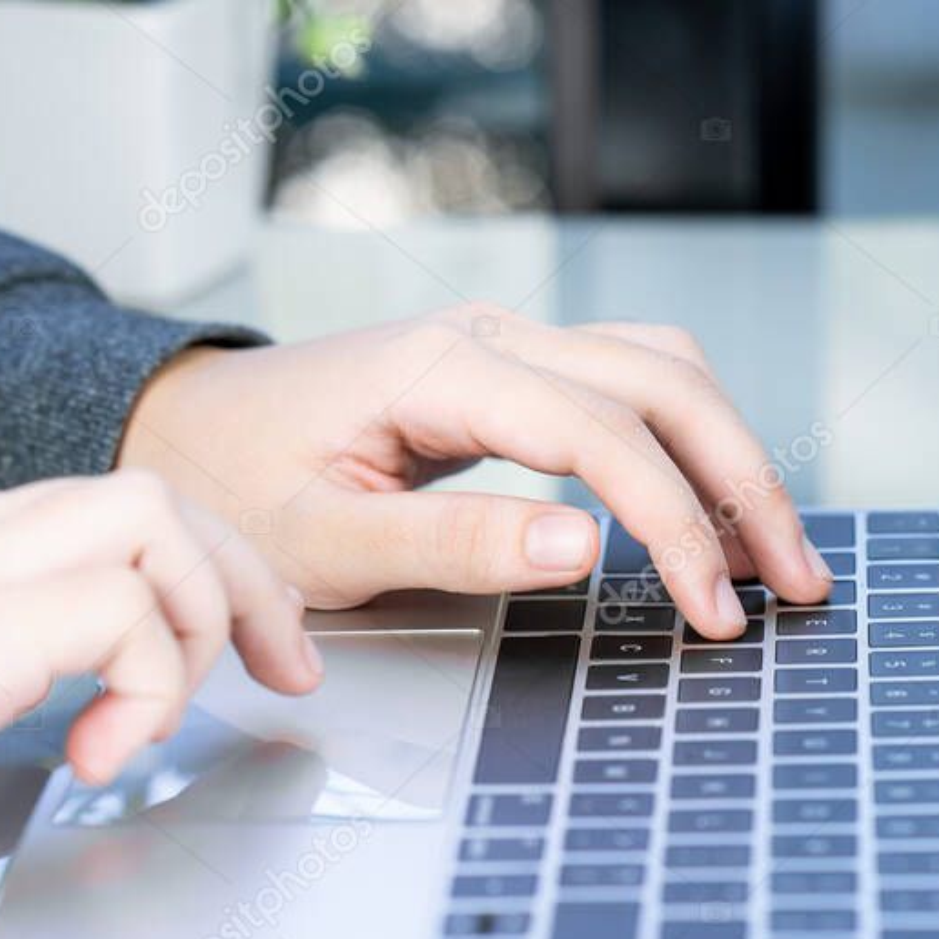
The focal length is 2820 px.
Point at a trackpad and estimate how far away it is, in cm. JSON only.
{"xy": [308, 743], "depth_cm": 61.4}
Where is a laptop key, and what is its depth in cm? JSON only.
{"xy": [528, 710], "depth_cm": 62.3}
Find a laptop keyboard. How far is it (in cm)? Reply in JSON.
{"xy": [748, 777], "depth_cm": 58.8}
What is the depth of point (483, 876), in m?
0.557
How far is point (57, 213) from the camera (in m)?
0.918
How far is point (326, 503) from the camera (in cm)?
67.6
